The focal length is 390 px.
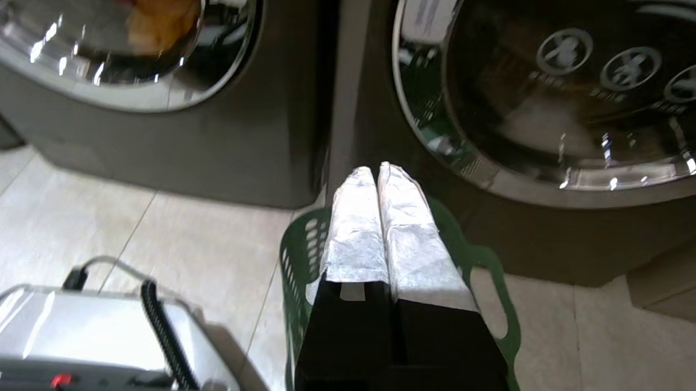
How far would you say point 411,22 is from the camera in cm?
48.7

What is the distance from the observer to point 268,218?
1004mm

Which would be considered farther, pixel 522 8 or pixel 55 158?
pixel 55 158

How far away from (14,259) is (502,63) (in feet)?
3.628

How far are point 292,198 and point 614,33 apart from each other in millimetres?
715

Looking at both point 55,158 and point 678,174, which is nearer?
point 678,174

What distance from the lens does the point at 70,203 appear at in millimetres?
989

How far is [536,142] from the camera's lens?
629mm

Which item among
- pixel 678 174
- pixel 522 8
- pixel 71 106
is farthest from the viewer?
pixel 71 106

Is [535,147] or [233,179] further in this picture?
[233,179]

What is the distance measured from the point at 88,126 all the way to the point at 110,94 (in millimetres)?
194

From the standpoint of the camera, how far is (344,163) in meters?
0.791

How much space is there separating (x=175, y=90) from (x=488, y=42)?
53.9 centimetres

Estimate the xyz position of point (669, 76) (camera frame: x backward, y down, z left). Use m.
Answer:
(-0.491, -0.148, -0.397)

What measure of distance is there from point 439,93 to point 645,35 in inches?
9.40

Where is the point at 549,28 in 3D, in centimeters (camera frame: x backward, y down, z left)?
(-46.3, -19.6, -23.5)

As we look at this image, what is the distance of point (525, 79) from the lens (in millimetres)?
533

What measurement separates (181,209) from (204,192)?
7.4 cm

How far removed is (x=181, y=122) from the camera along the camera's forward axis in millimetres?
802

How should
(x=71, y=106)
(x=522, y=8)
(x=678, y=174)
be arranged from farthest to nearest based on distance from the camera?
(x=71, y=106) → (x=678, y=174) → (x=522, y=8)

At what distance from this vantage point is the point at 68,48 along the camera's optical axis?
2.245 feet

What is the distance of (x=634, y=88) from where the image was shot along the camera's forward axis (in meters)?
0.513

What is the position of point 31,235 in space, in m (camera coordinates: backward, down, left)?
(-0.940, 0.097, 0.770)
